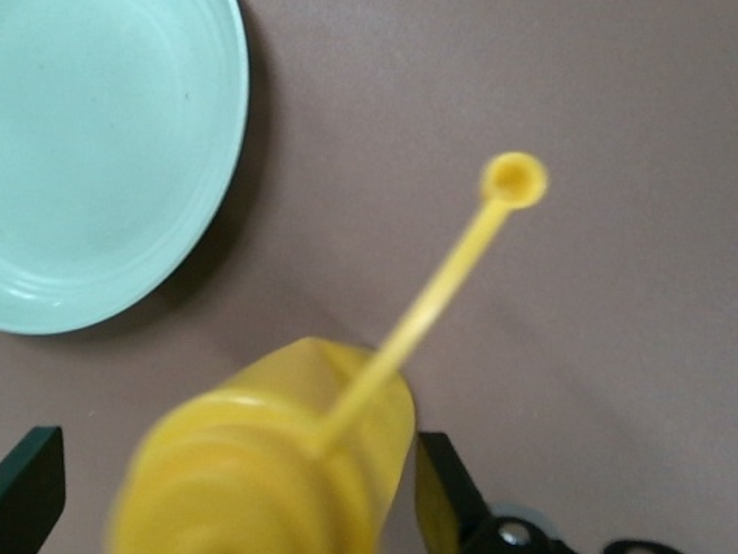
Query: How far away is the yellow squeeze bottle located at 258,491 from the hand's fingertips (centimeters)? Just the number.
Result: 5.2
